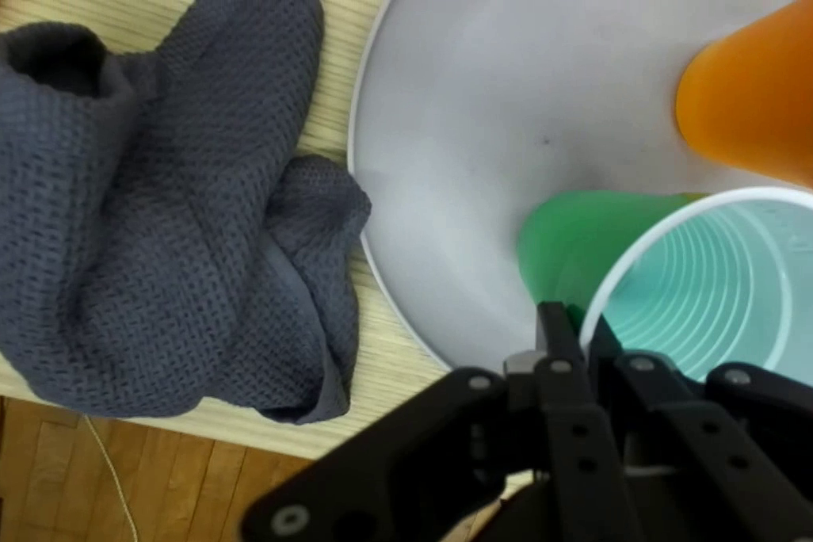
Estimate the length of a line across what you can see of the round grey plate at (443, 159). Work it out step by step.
Physical size ≈ 20.5 cm
Edges: (360, 184), (785, 184)
Size in pixels = 785 - 360 = 425 px
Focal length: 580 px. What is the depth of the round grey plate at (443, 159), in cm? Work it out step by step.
Depth = focal length * physical size / size in pixels = 580 * 20.5 / 425 = 28.0 cm
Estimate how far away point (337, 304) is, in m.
0.258
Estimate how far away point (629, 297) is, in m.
0.255
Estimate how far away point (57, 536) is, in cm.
135.1
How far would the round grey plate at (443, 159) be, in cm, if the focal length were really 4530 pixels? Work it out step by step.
Depth = focal length * physical size / size in pixels = 4530 * 20.5 / 425 = 218.5 cm
